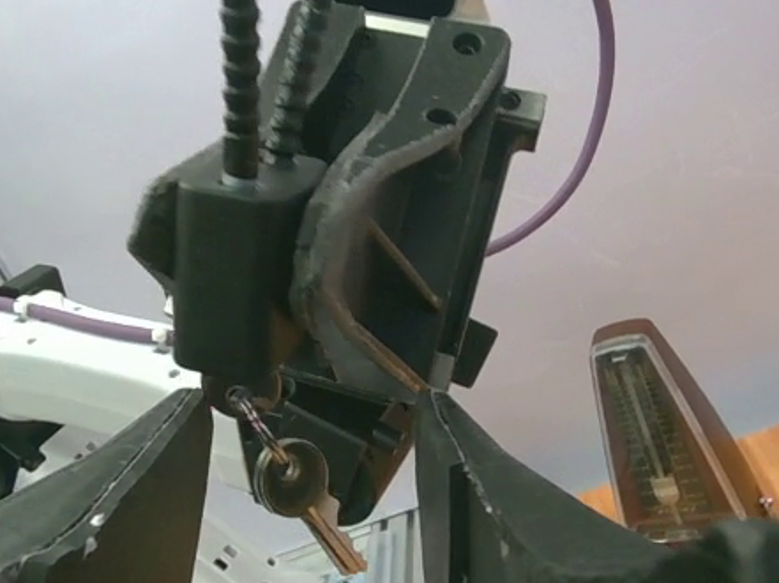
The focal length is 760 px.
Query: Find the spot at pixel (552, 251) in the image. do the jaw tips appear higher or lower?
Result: lower
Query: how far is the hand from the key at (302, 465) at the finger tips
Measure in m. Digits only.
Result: 0.012
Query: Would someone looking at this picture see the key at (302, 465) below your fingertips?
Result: yes
